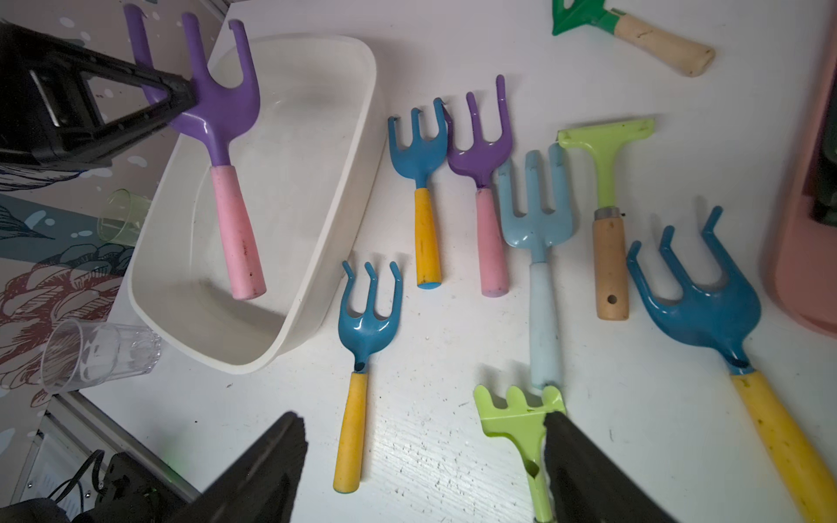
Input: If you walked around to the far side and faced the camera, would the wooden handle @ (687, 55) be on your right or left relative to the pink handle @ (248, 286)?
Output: left
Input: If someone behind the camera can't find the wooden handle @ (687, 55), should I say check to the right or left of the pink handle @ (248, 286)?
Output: right
